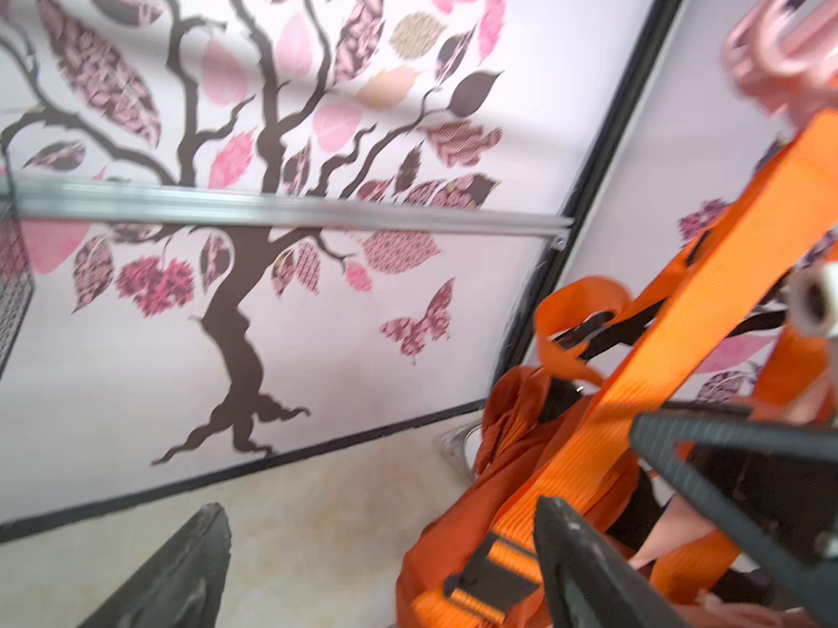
Question: How far must the fingertips go to be at the orange strap near [804, 189]?
A. 20.0 cm
B. 43.0 cm
Answer: A.

